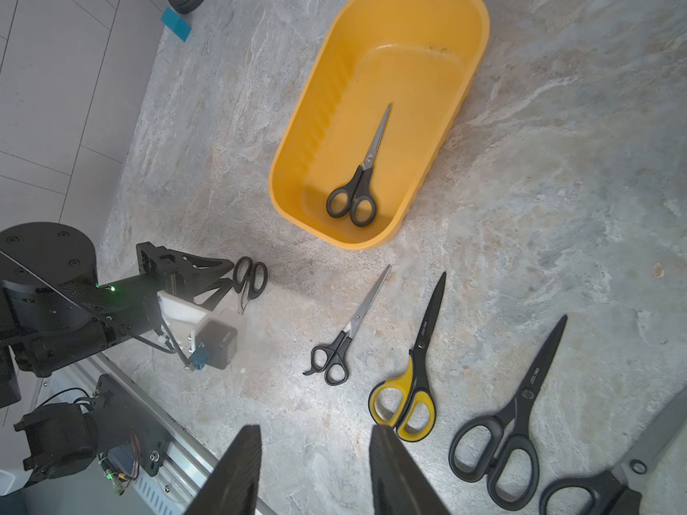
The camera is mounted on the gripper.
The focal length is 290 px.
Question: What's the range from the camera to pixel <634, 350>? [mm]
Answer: Around 271 mm.

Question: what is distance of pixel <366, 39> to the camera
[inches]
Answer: Looks like 14.4 in.

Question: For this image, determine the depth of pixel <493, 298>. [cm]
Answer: About 31.1 cm.

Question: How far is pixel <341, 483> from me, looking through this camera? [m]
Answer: Somewhere near 0.335 m.

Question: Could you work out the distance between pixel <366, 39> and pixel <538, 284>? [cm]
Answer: Straight line: 32.1 cm.

